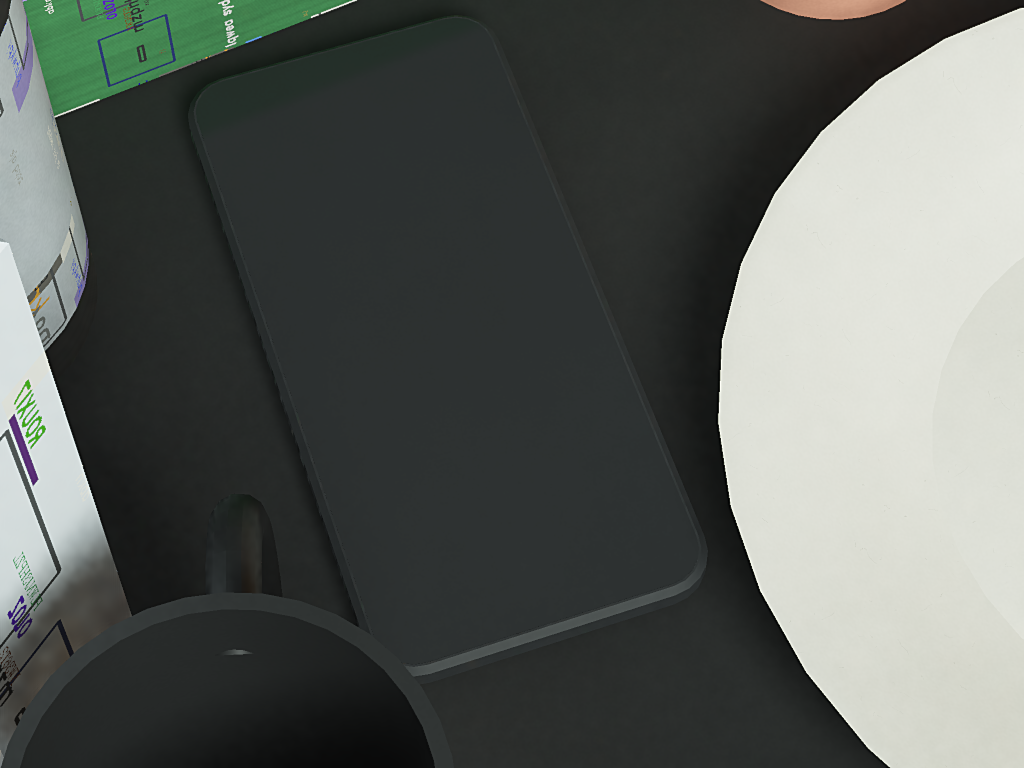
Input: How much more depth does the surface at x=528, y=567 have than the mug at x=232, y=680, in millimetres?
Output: 90
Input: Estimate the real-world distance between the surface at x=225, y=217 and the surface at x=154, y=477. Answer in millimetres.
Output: 63
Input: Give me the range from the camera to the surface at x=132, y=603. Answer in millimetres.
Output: 545
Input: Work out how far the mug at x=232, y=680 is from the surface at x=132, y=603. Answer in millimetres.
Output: 100
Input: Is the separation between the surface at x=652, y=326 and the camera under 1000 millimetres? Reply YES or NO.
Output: YES
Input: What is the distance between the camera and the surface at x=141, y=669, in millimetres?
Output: 433
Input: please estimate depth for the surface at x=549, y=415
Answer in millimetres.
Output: 557
